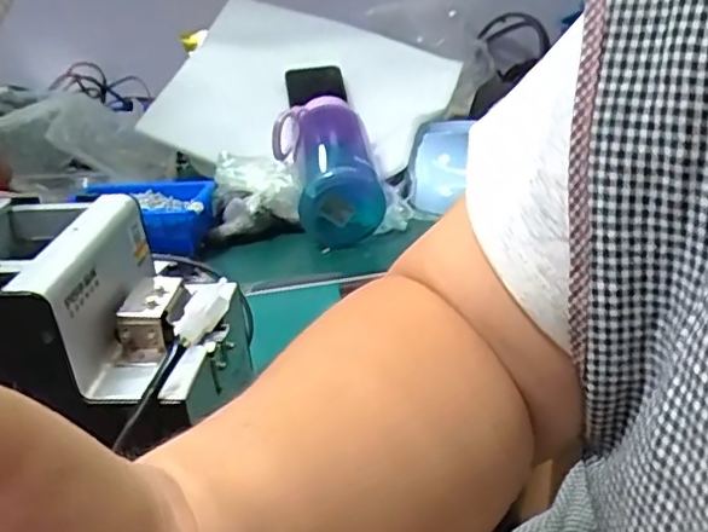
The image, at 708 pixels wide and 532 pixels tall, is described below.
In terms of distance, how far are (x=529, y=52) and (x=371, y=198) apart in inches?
26.42

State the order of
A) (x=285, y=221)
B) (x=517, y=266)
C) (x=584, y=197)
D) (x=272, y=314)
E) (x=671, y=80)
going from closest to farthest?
(x=671, y=80), (x=584, y=197), (x=517, y=266), (x=272, y=314), (x=285, y=221)

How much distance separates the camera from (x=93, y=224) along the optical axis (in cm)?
39.9

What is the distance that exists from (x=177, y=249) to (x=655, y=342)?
1.798 feet

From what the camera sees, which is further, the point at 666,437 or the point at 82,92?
the point at 82,92

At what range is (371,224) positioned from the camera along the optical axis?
2.278 ft

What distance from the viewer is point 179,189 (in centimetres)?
77.1

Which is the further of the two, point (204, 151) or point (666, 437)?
point (204, 151)

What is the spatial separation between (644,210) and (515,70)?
1.021 m

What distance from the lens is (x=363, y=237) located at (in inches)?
27.43

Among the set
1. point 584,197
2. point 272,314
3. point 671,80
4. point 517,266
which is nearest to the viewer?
point 671,80

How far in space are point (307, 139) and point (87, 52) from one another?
1.805ft

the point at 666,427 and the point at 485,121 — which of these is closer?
the point at 666,427

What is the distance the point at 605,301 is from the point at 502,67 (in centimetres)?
98.1

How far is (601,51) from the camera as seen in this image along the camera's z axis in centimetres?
23.1

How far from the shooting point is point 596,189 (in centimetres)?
23.2

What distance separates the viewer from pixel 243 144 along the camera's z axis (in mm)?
1234

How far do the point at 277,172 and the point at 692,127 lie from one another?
1.904 ft

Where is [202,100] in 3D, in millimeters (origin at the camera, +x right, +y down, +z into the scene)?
(-230, -250, 1027)

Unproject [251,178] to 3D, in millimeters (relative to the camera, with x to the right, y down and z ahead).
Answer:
(-112, -96, 745)

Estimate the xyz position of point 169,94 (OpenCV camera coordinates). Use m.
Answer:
(-0.250, -0.232, 0.917)

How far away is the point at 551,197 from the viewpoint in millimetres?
252

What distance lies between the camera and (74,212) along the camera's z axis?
440 millimetres
